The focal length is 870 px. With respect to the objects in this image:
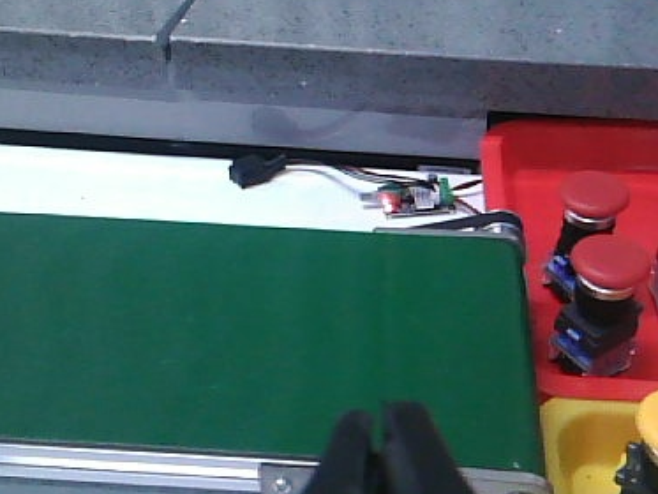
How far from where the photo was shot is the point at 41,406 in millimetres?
362

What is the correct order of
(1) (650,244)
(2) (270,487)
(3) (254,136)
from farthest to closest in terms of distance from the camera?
(3) (254,136), (1) (650,244), (2) (270,487)

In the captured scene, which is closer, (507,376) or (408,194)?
(507,376)

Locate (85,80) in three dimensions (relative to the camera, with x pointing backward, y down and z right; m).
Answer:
(-0.612, -0.115, -0.168)

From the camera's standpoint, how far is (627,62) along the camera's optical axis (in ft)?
1.810

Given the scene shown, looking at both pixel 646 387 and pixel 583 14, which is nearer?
pixel 646 387

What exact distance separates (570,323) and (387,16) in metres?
0.278

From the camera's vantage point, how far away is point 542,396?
1.362ft

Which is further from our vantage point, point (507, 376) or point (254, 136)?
point (254, 136)

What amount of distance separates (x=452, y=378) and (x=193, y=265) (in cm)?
14.3

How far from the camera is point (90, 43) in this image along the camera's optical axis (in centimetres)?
59.3

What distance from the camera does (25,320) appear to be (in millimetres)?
404

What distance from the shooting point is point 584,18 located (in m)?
0.609

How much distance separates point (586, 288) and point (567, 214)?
0.061 metres

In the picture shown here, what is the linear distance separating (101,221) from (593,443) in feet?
0.892

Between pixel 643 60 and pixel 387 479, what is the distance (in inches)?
20.57

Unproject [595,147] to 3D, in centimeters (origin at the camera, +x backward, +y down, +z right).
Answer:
(-59.2, -6.9, 18.4)

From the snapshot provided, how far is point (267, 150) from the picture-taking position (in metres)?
0.643

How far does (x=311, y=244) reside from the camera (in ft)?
1.460

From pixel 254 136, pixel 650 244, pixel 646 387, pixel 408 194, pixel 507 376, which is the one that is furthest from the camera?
pixel 254 136

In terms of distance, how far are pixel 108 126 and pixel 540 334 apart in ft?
1.167

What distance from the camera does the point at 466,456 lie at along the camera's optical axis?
1.106 feet

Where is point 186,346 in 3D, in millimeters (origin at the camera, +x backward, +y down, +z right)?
(-388, 44, -63)
